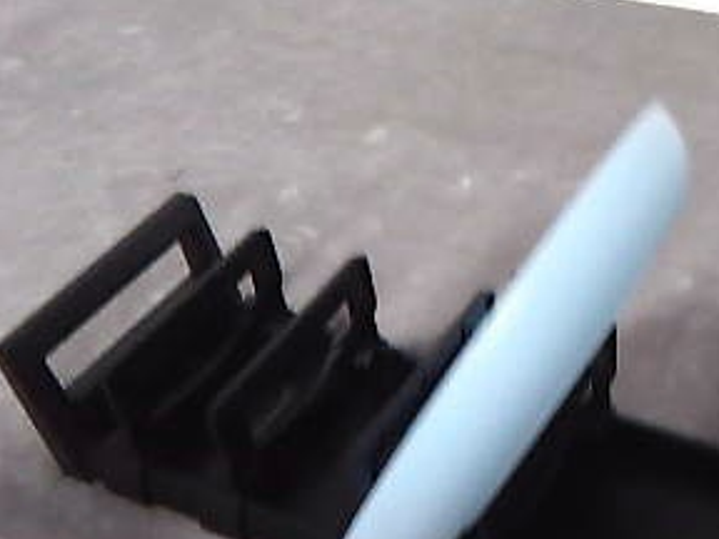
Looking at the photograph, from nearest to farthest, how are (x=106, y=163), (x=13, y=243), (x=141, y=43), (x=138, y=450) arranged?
(x=138, y=450)
(x=13, y=243)
(x=106, y=163)
(x=141, y=43)

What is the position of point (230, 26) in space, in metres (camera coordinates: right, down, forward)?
(-0.086, -0.167, 0.823)

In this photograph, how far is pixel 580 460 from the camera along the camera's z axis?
44.6 cm

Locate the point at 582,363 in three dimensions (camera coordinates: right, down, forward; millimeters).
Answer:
(63, 26, 311)

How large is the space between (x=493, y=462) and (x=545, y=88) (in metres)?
0.425

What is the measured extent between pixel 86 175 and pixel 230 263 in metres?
0.245

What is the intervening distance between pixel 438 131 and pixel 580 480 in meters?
0.290

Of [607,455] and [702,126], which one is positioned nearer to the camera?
[607,455]

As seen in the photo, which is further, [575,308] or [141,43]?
[141,43]

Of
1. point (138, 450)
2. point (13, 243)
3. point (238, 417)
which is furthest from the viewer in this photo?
point (13, 243)

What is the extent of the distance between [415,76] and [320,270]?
0.616 feet

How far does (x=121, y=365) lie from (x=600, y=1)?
45.0 cm

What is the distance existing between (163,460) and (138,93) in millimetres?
350

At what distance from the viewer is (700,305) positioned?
0.525 meters

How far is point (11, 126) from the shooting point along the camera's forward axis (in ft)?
2.527

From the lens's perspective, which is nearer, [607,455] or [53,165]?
[607,455]

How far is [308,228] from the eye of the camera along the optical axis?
0.630 m

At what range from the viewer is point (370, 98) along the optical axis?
0.718m

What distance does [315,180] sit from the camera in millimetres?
662

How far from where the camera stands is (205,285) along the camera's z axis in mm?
489

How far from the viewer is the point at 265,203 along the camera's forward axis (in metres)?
0.654

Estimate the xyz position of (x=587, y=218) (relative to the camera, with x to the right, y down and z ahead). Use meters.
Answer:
(0.060, -0.014, 0.297)

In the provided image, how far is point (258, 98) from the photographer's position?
0.742 meters
